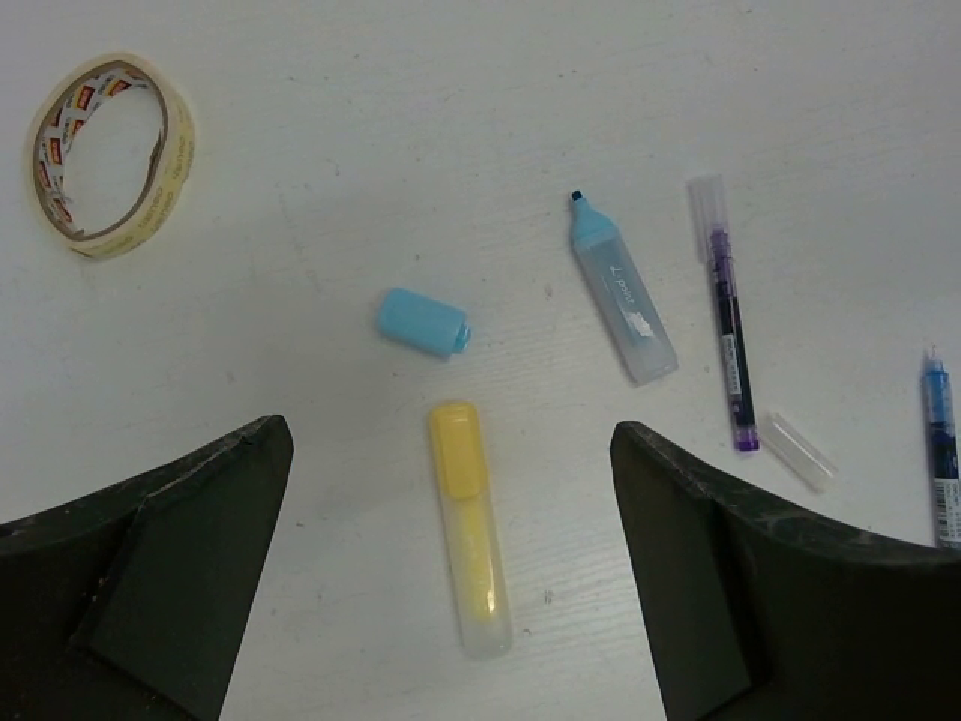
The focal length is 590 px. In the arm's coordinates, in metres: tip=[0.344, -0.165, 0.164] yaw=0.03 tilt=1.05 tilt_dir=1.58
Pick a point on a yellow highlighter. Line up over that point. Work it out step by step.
Yellow highlighter: at (455, 424)
Where the gripper would land: (451, 448)
Offset right in the picture ~ 0.002 m
Offset up in the picture ~ 0.012 m
Picture right, in the arm's axes = (cos(yaw), sin(yaw)) = (cos(0.03), sin(0.03)) = (1.000, 0.030)
Picture up, in the arm's axes = (-sin(yaw), cos(yaw)) = (-0.030, 1.000)
Move = offset right * picture right + offset up * picture up = 0.002 * (1.000, 0.030) + 0.012 * (-0.030, 1.000) = (0.002, 0.012) m
Target = tip + move = (0.344, -0.165) + (0.002, 0.012) = (0.346, -0.153) m
Length of the move = sqrt(0.002**2 + 0.012**2) = 0.012 m
Lined up before moving (within 0.02 m)? 0.012 < 0.02, so yes
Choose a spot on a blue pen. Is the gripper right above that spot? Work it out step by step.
Blue pen: at (619, 292)
Where the gripper would land: (451, 448)
Offset right in the picture ~ 0.082 m
Offset up in the picture ~ 0.076 m
Picture right, in the arm's axes = (cos(yaw), sin(yaw)) = (cos(0.03), sin(0.03)) = (1.000, 0.030)
Picture up, in the arm's axes = (-sin(yaw), cos(yaw)) = (-0.030, 1.000)
Move = offset right * picture right + offset up * picture up = 0.082 * (1.000, 0.030) + 0.076 * (-0.030, 1.000) = (0.080, 0.078) m
Target = tip + move = (0.344, -0.165) + (0.080, 0.078) = (0.424, -0.087) m
Length of the move = sqrt(0.080**2 + 0.078**2) = 0.112 m
Lined up (within 0.02 m)? 0.112 >= 0.02, so no
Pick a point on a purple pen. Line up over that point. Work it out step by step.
Purple pen: at (706, 188)
Where the gripper would land: (451, 448)
Offset right in the picture ~ 0.133 m
Offset up in the picture ~ 0.136 m
Picture right, in the arm's axes = (cos(yaw), sin(yaw)) = (cos(0.03), sin(0.03)) = (1.000, 0.030)
Picture up, in the arm's axes = (-sin(yaw), cos(yaw)) = (-0.030, 1.000)
Move = offset right * picture right + offset up * picture up = 0.133 * (1.000, 0.030) + 0.136 * (-0.030, 1.000) = (0.129, 0.140) m
Target = tip + move = (0.344, -0.165) + (0.129, 0.140) = (0.473, -0.025) m
Length of the move = sqrt(0.129**2 + 0.140**2) = 0.190 m
Lined up before moving (within 0.02 m)? 0.190 >= 0.02, so no
